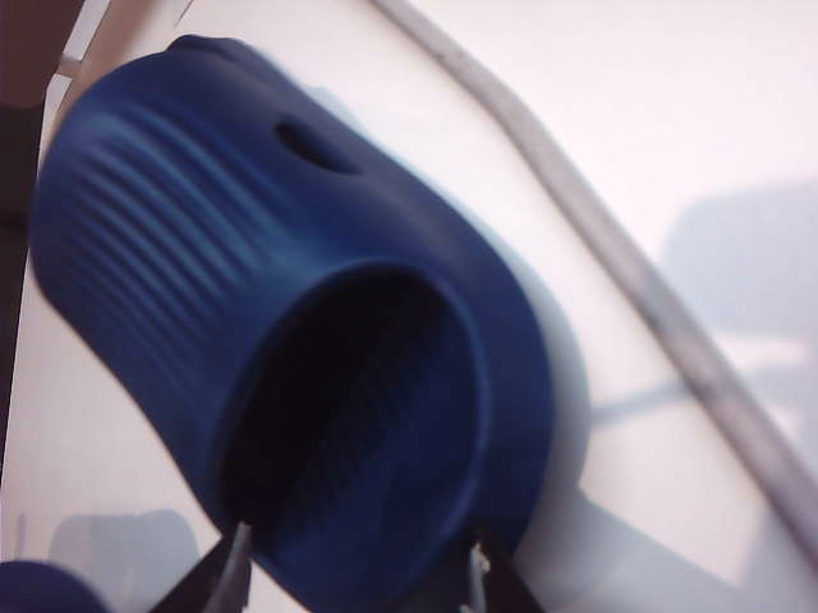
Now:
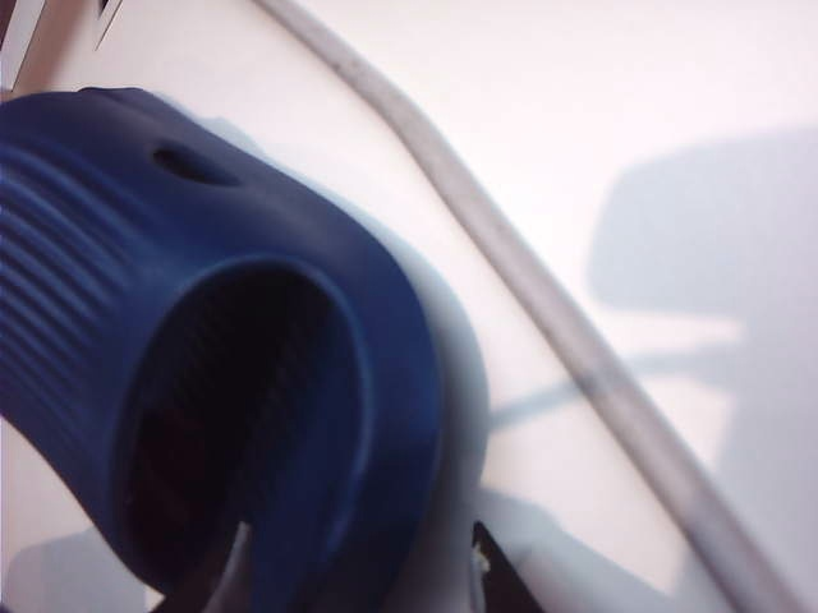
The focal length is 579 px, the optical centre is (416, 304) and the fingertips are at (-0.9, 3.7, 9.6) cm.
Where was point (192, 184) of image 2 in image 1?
[316, 170]
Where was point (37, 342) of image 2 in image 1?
[154, 305]
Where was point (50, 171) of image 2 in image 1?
[182, 140]
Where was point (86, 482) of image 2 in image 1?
[185, 440]
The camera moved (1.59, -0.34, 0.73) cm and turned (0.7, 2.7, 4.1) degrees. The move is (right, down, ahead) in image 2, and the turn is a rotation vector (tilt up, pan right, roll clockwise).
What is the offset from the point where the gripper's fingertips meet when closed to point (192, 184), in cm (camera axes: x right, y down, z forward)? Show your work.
Same point in image 1: (316, 170)
Lens distortion: small
Corrected for the turn = (316, 170) rotated by (-0.7, -2.7, -4.1) degrees = (279, 185)
Disparity in x = 279 − 192 = 87 px
Pixels from centre = 279 − 416 = -137 px
Depth = (focal length × move right − pixels from centre × move ahead) ÷ disparity = (579 × 1.59 − (-137) × 0.73) ÷ 87 = (920.61 − (-100.01)) ÷ 87 = 1020.62 ÷ 87 = 11.7 cm
Right of the camera = (x − centre x) × depth ÷ focal length = (192 − 416) × 11.7 ÷ 579 = -4.5 cm
Down from the camera = (y − centre y) × depth ÷ focal length = (184 − 304) × 11.7 ÷ 579 = -2.4 cm
Offset = (right, down, depth) − fingertips = (-4.5, -2.4, 11.7) − (-0.9, 3.7, 9.6) = (-3.6, -6.1, 2.1) cm
Would closing now pinch that exact spot? no
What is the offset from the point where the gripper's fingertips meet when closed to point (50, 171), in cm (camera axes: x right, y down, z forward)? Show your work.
Same point in image 1: (182, 140)
Lens distortion: small
Corrected for the turn = (182, 140) rotated by (-0.7, -2.7, -4.1) degrees = (139, 163)
Disparity in x = 139 − 50 = 89 px
Pixels from centre = 139 − 416 = -277 px
Depth = (focal length × move right − pixels from centre × move ahead) ÷ disparity = (579 × 1.59 − (-277) × 0.73) ÷ 89 = (920.61 − (-202.21)) ÷ 89 = 1122.82 ÷ 89 = 12.6 cm
Right of the camera = (x − centre x) × depth ÷ focal length = (50 − 416) × 12.6 ÷ 579 = -8.0 cm
Down from the camera = (y − centre y) × depth ÷ focal length = (171 − 304) × 12.6 ÷ 579 = -2.9 cm
Offset = (right, down, depth) − fingertips = (-8.0, -2.9, 12.6) − (-0.9, 3.7, 9.6) = (-7.1, -6.6, 3.0) cm
Would closing now pinch that exact spot? no
